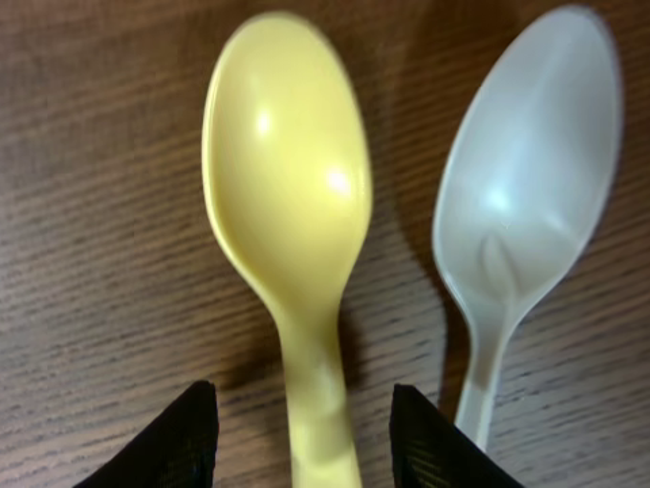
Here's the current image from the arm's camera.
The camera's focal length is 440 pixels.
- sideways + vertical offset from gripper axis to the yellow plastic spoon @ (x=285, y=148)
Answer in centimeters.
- left by 0.3 centimeters / up by 5.3 centimeters
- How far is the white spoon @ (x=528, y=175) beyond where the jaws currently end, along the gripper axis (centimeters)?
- 1.7 centimeters
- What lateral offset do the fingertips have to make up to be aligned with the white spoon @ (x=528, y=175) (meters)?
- right by 0.047 meters
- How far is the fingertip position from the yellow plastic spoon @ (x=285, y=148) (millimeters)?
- 54 millimeters
